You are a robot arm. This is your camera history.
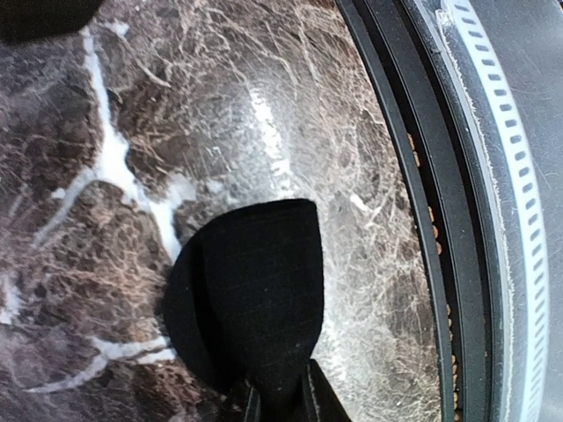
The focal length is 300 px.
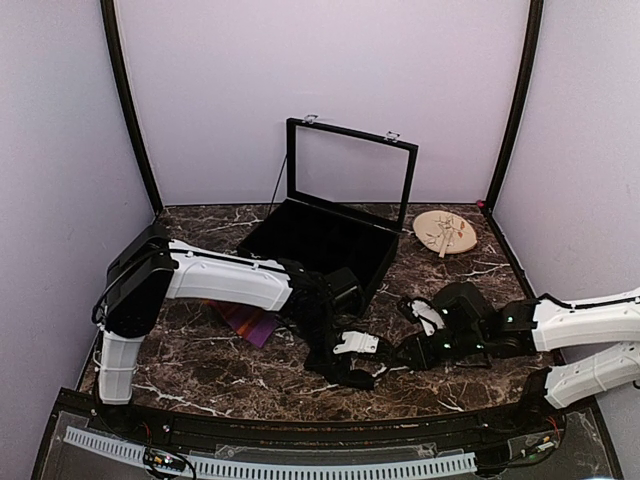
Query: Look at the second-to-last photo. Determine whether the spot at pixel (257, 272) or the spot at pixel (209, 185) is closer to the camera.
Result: The spot at pixel (257, 272)
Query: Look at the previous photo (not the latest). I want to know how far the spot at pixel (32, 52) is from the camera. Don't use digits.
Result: Three inches
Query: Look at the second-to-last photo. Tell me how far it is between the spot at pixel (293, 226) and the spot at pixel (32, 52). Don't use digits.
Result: Five inches
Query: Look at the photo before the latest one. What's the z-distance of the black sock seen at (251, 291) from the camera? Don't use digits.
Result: Three inches
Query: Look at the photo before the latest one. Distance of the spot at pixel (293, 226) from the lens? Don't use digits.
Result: Three inches
